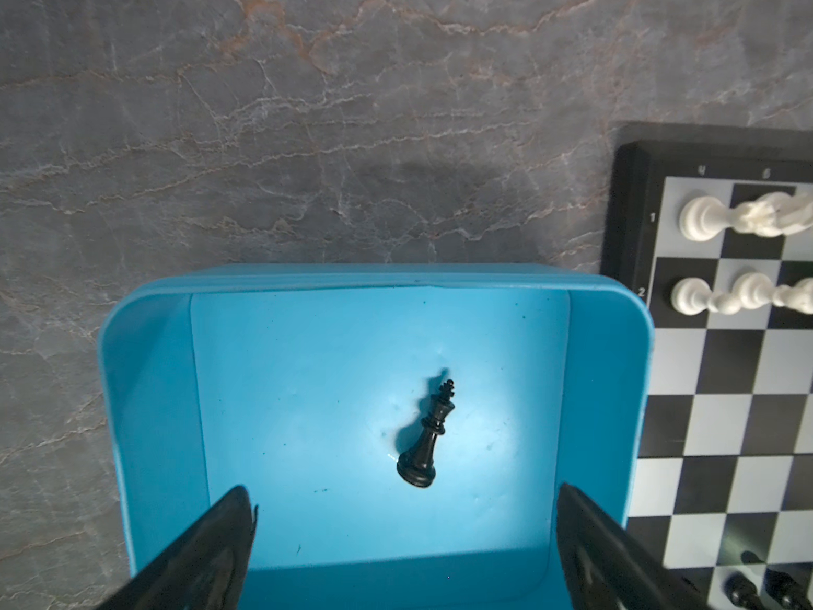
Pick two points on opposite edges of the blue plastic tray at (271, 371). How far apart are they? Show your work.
Real span ≈ 18.1 cm
Edge pixels: (111, 435), (638, 436)
Span in pixels = √((638 − 111)² + (436 − 435)²) = 527 px
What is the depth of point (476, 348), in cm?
17.5
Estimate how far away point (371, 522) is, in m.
0.19
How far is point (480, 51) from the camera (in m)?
0.15
